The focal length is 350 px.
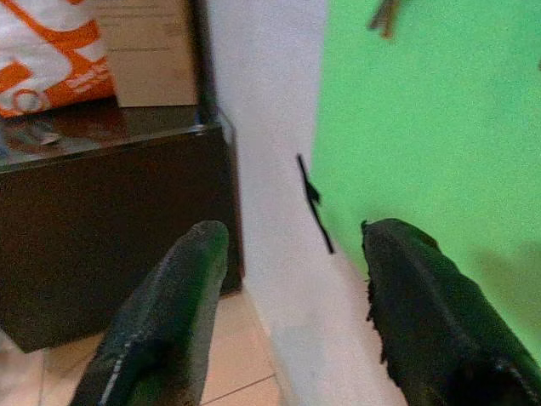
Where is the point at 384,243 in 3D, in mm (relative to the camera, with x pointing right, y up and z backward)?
(30, -11, -89)

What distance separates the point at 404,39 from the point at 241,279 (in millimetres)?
825

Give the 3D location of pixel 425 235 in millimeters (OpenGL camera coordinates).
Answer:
(41, -9, -90)

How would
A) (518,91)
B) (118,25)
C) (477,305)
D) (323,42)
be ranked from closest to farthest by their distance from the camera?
(477,305)
(518,91)
(323,42)
(118,25)

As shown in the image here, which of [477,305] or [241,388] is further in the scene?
[241,388]

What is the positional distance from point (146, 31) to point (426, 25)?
61.1 centimetres

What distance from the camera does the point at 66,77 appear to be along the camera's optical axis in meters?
0.692

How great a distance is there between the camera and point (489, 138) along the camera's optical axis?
5.90 inches

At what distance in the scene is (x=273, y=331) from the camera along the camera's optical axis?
2.666 ft

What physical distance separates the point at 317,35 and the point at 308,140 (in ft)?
0.331

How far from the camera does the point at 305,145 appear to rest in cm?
35.5

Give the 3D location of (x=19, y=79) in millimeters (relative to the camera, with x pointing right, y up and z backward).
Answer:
(-501, 246, -667)

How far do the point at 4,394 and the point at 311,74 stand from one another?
1.066 m

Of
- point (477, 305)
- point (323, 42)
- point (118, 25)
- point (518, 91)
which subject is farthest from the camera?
point (118, 25)

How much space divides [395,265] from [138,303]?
0.057 m

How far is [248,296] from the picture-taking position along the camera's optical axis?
97.4 centimetres

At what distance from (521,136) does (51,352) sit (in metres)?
1.099

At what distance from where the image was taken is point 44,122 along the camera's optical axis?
0.694 metres

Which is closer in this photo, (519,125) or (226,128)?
(519,125)

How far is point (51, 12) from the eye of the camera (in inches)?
24.46

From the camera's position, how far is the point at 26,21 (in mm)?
619

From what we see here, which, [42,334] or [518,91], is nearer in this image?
[518,91]

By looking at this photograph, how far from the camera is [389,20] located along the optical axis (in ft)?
0.618
